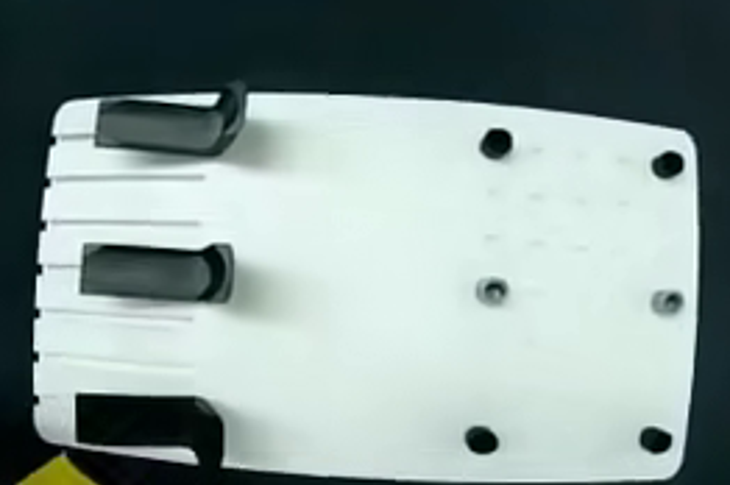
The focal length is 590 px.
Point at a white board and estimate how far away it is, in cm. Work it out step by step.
Position in the image: (349, 358)
Edges: (359, 478), (376, 99)
Size in pixels = √((376 − 359)² + (478 − 99)²) = 379 px
Physical size ≈ 15.9 cm
Distance from the camera = focal length × physical size ÷ size in pixels = 590 × 15.9 ÷ 379 = 24.8 cm
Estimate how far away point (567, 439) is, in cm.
23.2
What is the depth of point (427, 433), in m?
0.236
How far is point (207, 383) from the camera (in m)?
0.241
